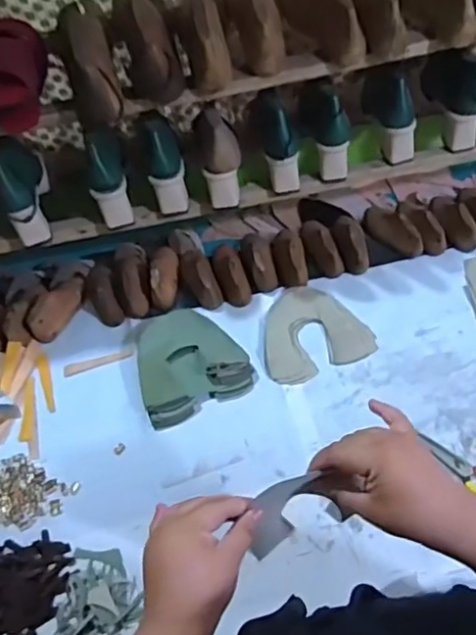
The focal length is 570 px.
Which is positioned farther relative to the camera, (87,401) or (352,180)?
(352,180)

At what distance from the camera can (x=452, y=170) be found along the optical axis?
135.0 cm

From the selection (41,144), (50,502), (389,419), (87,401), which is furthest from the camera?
(41,144)

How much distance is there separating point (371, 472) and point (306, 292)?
595 mm

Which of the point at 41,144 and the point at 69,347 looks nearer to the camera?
the point at 69,347

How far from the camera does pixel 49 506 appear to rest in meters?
0.82

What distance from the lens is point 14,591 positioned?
71.8cm

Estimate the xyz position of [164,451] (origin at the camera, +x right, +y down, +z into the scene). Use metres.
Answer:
(-0.109, 0.201, 0.847)

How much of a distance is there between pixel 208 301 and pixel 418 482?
0.64 metres

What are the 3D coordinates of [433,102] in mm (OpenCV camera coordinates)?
(343, -365, 1043)

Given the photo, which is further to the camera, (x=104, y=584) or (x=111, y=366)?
(x=111, y=366)

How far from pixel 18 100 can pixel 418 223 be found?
0.62m

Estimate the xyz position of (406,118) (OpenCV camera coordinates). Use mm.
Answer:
(274, -311, 962)

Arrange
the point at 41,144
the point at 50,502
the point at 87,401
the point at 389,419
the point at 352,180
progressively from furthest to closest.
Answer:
the point at 41,144 → the point at 352,180 → the point at 87,401 → the point at 50,502 → the point at 389,419

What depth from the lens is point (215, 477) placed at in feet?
2.63

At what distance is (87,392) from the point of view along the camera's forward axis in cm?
95.3

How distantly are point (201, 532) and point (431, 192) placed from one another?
112.6 centimetres

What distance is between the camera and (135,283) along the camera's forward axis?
103.4 centimetres

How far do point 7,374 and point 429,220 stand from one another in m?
0.75

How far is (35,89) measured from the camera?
2.813 ft

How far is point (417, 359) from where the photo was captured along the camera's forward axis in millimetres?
874

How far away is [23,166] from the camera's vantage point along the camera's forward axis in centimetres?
97.3

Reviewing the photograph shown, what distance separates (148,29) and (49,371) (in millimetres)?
520
